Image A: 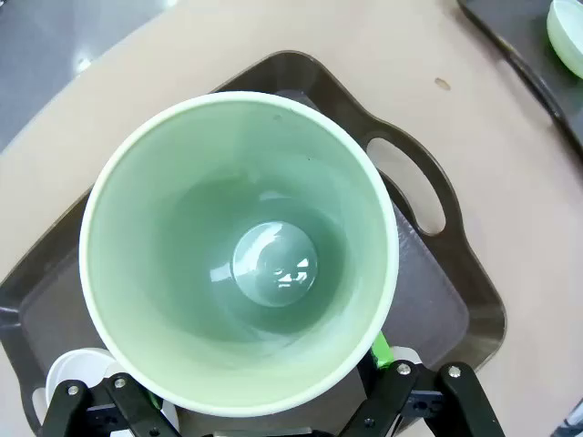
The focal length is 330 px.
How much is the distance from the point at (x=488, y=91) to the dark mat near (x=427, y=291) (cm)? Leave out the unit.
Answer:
20
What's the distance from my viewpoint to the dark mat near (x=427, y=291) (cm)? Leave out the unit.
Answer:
23
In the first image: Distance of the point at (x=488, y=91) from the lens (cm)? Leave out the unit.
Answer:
25
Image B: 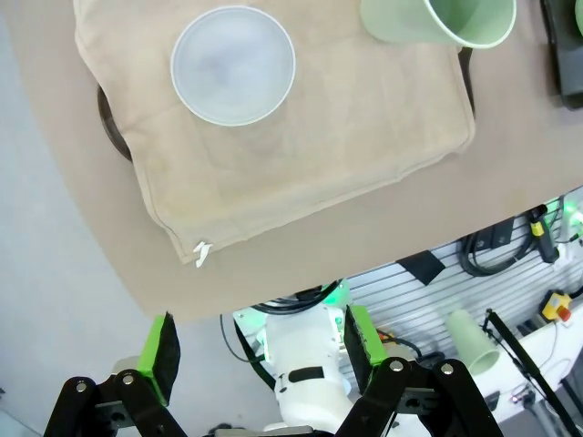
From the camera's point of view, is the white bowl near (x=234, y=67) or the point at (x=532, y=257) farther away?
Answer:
point at (x=532, y=257)
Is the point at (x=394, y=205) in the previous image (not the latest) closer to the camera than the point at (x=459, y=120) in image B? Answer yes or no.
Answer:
yes
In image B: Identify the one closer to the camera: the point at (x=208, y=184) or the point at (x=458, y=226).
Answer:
point at (x=208, y=184)
